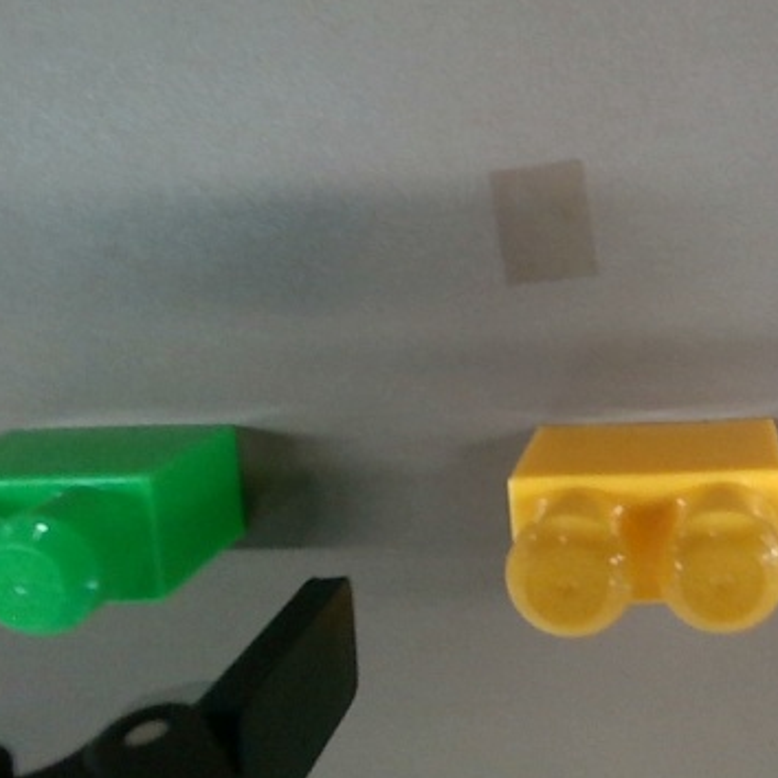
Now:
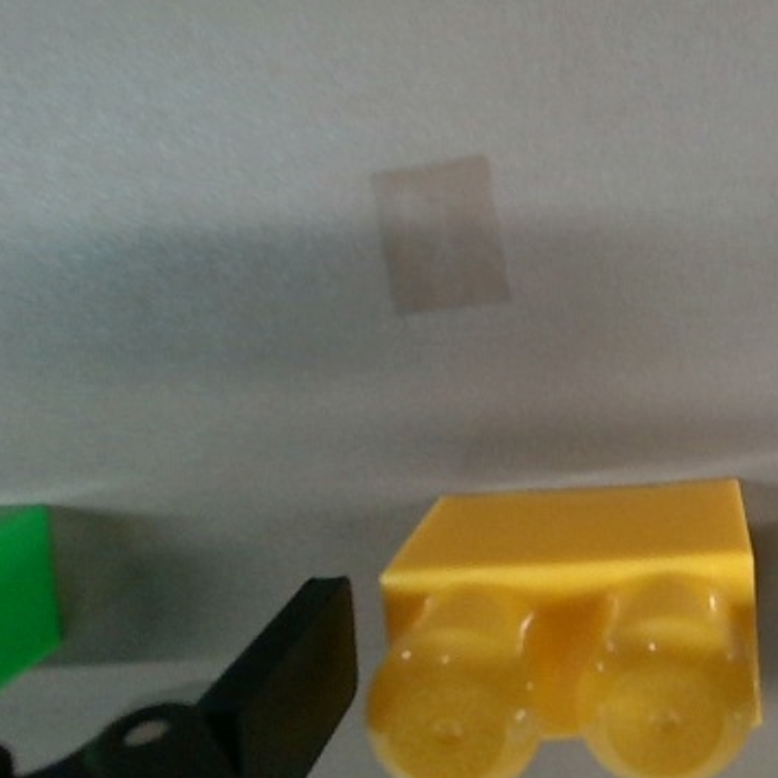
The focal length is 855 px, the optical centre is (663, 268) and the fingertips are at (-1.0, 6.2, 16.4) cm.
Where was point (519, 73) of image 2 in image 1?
[606, 93]
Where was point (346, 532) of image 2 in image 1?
[467, 453]
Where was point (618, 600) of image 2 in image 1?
[684, 502]
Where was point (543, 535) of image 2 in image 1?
[626, 455]
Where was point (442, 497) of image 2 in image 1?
[541, 427]
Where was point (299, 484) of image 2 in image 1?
[431, 414]
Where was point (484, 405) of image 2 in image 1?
[576, 356]
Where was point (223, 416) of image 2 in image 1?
[370, 360]
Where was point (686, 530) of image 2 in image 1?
[735, 454]
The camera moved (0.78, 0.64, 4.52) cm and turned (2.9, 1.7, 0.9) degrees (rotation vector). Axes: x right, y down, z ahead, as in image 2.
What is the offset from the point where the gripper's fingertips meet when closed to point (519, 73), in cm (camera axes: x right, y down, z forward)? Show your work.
In image 1: (606, 93)
Lens distortion: small
Without the rotation = (606, 93) rotated by (-2.9, -1.7, -0.9) degrees = (579, 138)
Disparity in y = 138 - 73 = 65 px
Pixels from centre = 138 - 268 = -130 px
Depth = (focal length · move down - pixels from centre · move ahead) / disparity = (855 · 0.64 - (-130) · 4.52) / 65 = (547.2 - (-587.6)) / 65 = 1134.8 / 65 = 17.5 cm
Right of the camera = (x - centre x) · depth / focal length = (519 - 663) · 17.5 / 855 = -2.9 cm
Down from the camera = (y - centre y) · depth / focal length = (73 - 268) · 17.5 / 855 = -4.0 cm
Offset = (right, down, depth) - fingertips = (-2.9, -4.0, 17.5) - (-1.0, 6.2, 16.4) = (-1.9, -10.2, 1.1) cm
Between the fingers? no
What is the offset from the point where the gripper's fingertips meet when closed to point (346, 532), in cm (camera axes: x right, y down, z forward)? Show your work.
In image 1: (467, 453)
Lens distortion: small
Without the rotation = (467, 453) rotated by (-2.9, -1.7, -0.9) degrees = (441, 504)
Disparity in x = 441 - 346 = 95 px
Pixels from centre = 441 - 663 = -222 px
Depth = (focal length · move right - pixels from centre · move ahead) / disparity = (855 · 0.78 - (-222) · 4.52) / 95 = (666.9 - (-1003.44)) / 95 = 1670.34 / 95 = 17.6 cm
Right of the camera = (x - centre x) · depth / focal length = (346 - 663) · 17.6 / 855 = -6.5 cm
Down from the camera = (y - centre y) · depth / focal length = (532 - 268) · 17.6 / 855 = 5.4 cm
Offset = (right, down, depth) - fingertips = (-6.5, 5.4, 17.6) - (-1.0, 6.2, 16.4) = (-5.5, -0.8, 1.2) cm
Between the fingers? no
